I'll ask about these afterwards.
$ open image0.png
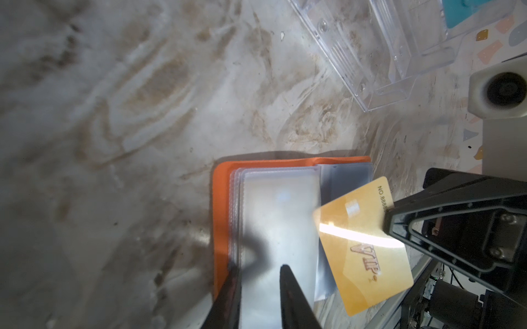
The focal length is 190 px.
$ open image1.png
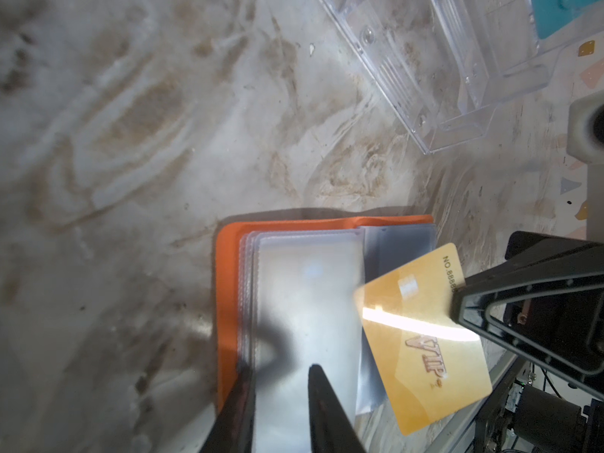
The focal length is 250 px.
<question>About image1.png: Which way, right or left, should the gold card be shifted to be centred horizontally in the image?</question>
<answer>Left.</answer>
